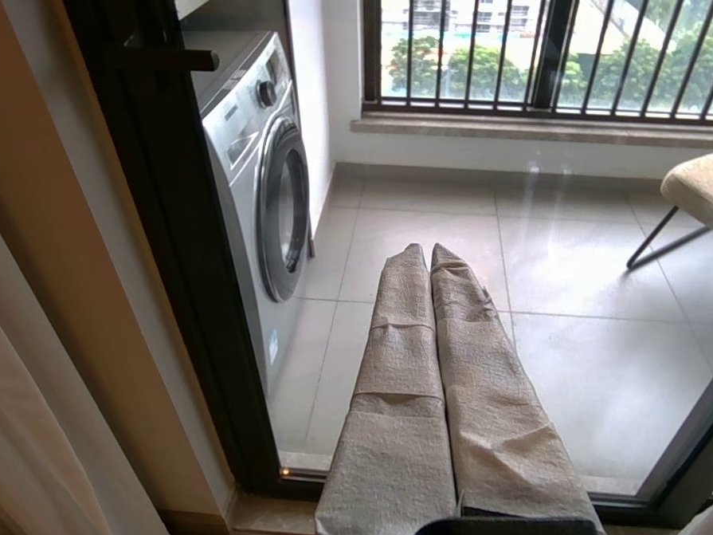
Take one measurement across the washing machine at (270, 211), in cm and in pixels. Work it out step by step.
Physical size ≈ 78.7 cm
Opposite edges: (232, 32), (294, 324)
Size in pixels = √((294 - 232)² + (324 - 32)²) = 299 px
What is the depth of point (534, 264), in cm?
186.1
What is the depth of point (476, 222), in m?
2.001
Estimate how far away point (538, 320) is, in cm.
167.5
